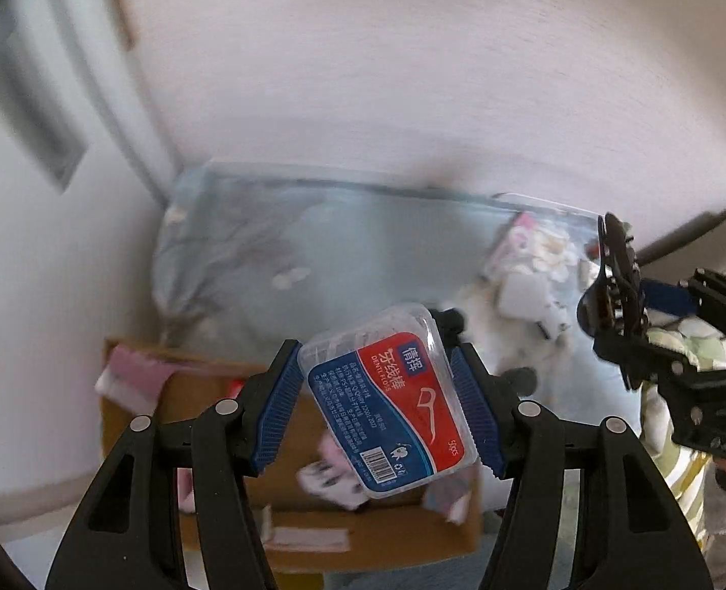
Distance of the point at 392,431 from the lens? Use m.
0.108 meters or so.
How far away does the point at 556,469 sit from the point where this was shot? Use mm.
Approximately 52 millimeters.
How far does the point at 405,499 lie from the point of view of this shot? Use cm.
The point at 405,499 sits about 27.6 centimeters away.
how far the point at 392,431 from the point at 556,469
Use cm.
About 6.5 centimeters, straight-line.
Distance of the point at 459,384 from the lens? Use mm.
Around 101 millimeters.
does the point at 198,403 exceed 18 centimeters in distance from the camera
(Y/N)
Y
